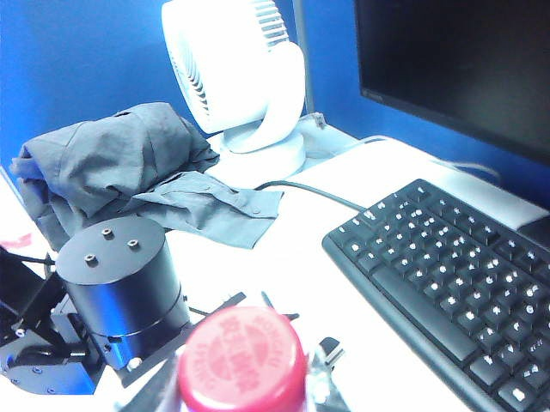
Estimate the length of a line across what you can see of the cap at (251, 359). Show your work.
Actual size ≈ 2.9 cm
Opposite edges: (180, 359), (305, 359)
Size in pixels = 305 - 180 = 125 px
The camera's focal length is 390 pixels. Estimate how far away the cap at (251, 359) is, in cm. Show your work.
Distance from the camera = focal length × actual size / size in pixels = 390 × 2.9 / 125 = 9.0 cm
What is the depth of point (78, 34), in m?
0.591
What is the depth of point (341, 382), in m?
0.321
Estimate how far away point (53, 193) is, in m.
0.511
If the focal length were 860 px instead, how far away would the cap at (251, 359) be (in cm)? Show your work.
Distance from the camera = focal length × actual size / size in pixels = 860 × 2.9 / 125 = 20.0 cm
